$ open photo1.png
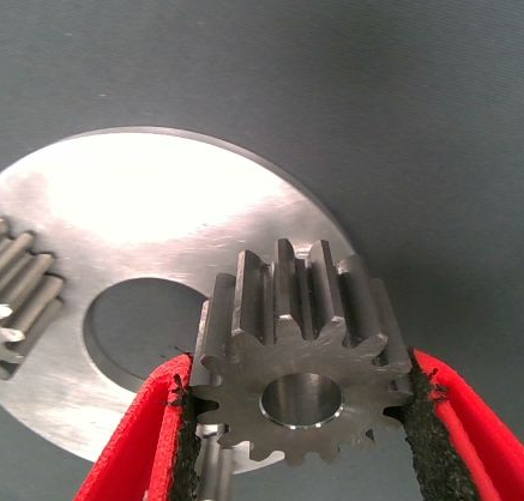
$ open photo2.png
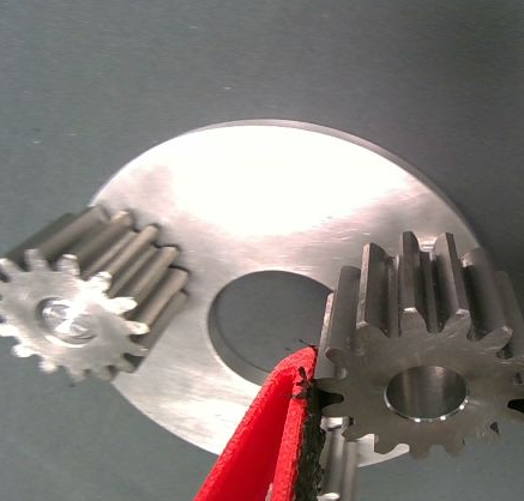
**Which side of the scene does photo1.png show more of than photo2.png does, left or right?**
right

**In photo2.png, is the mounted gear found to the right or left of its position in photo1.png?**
right

